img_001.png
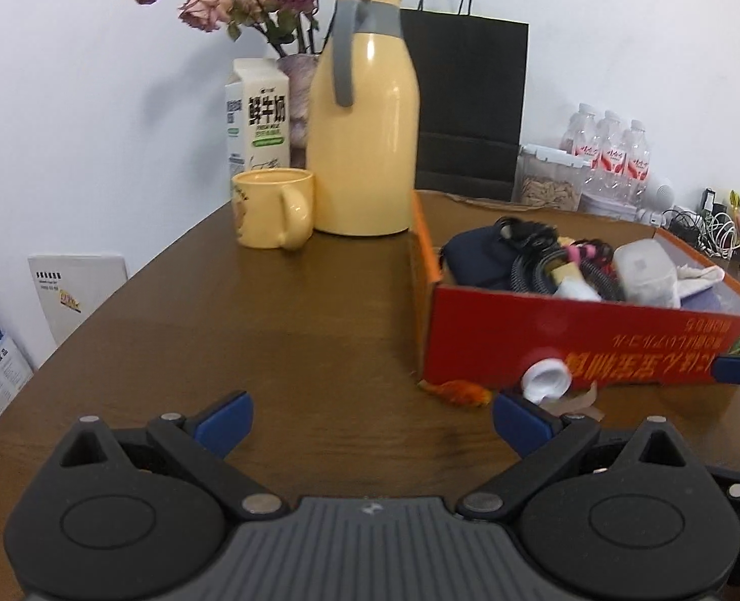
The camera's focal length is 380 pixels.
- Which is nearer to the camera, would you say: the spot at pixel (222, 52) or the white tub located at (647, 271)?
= white tub located at (647, 271)
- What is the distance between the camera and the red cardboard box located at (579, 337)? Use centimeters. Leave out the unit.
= 19.6
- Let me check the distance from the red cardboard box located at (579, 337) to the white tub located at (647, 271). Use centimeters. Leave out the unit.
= 7.8
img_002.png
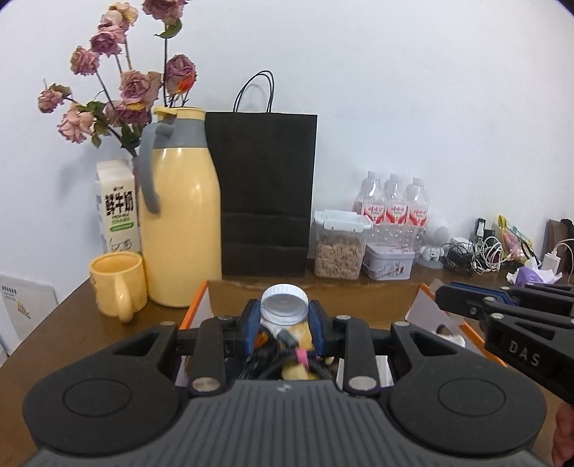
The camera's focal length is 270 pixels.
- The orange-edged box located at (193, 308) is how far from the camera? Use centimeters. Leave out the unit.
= 28.1
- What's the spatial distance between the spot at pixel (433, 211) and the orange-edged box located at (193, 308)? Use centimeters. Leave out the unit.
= 65.9
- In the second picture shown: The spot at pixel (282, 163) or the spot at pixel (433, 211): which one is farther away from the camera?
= spot at pixel (433, 211)
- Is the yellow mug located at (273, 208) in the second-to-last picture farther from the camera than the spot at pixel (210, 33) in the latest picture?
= No.
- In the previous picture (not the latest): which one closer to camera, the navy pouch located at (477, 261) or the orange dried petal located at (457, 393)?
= orange dried petal
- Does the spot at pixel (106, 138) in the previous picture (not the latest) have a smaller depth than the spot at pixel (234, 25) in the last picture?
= No.
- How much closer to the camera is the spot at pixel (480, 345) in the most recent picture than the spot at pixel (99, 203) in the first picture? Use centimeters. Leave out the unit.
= 47.5
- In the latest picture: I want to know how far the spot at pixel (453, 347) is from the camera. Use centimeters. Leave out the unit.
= 7.2
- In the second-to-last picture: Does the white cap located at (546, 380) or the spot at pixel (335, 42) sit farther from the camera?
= spot at pixel (335, 42)
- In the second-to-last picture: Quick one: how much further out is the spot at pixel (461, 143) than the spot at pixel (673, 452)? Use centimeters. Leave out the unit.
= 46.1
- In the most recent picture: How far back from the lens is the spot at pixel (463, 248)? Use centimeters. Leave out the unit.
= 62.3
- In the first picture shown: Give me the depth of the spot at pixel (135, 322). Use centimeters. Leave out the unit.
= 27.3
